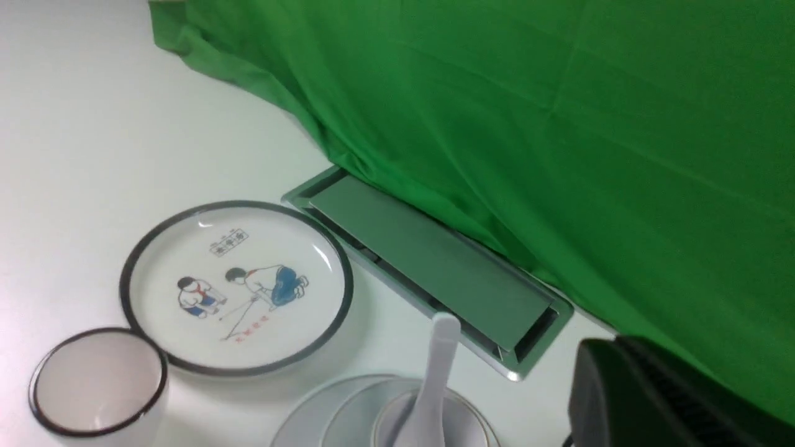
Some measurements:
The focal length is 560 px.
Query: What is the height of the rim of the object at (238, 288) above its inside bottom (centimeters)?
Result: 2
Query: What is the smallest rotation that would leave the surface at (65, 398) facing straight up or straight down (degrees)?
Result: 75
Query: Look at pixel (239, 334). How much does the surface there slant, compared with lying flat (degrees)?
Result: 2
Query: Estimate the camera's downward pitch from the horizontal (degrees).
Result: 46
